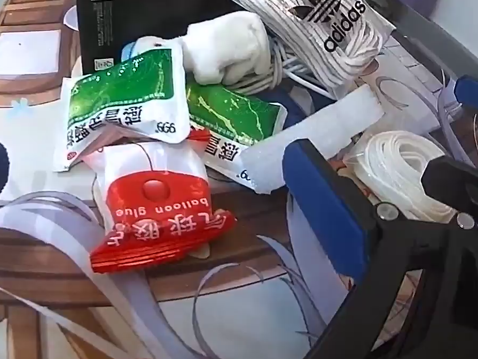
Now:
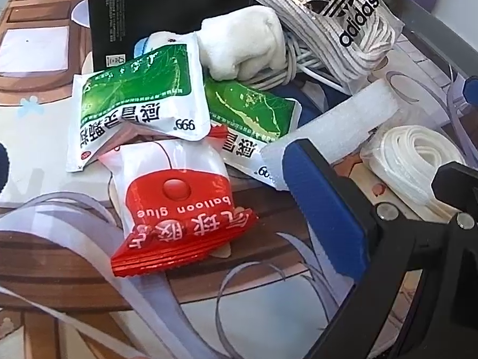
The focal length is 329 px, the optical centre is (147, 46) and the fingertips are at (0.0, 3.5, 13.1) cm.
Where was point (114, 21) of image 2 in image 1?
[101, 25]
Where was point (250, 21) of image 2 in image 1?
[234, 26]
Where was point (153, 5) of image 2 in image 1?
[141, 10]
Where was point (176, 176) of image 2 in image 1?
[156, 177]
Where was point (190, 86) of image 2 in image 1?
[172, 90]
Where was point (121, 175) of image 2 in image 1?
[103, 176]
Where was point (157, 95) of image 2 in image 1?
[140, 98]
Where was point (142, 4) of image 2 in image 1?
[130, 9]
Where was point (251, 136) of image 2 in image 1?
[234, 139]
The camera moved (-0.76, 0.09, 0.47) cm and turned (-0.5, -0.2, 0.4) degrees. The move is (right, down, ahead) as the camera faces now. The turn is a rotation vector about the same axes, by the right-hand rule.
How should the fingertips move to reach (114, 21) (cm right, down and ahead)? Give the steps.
Same point in image 1: (101, 25)
Lens distortion: small
Without the rotation = (101, 25) rotated by (0.5, 0.2, -0.4) degrees = (102, 22)
Parallax in x = 102 - 114 = -12 px
Pixels from centre = 102 - 147 = -45 px
Depth = (focal length × move right - pixels from centre × move ahead) / parallax = (329 × (-0.76) - (-45) × 0.47) / (-12) = (-250.04 - (-21.15)) / (-12) = -228.89 / (-12) = 19.1 cm
Right of the camera = (x - centre x) × depth / focal length = (114 - 147) × 19.1 / 329 = -1.9 cm
Down from the camera = (y - centre y) × depth / focal length = (21 - 46) × 19.1 / 329 = -1.5 cm
From the fingertips = (right, down, depth) - fingertips = (-1.9, -1.5, 19.1) - (0.0, 3.5, 13.1) = (-1.9, -5.0, 6.0) cm
Between the fingers? no
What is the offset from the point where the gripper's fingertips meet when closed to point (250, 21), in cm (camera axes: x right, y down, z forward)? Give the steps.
Same point in image 1: (234, 26)
Lens distortion: too large to triangulate
Depth ≈ 17.5 cm
Right of the camera ≈ 5.7 cm
Down from the camera ≈ -1.4 cm
From the fingertips = (right, down, depth) - fingertips = (5.7, -1.4, 17.5) - (0.0, 3.5, 13.1) = (5.7, -4.9, 4.4) cm
Between the fingers? no
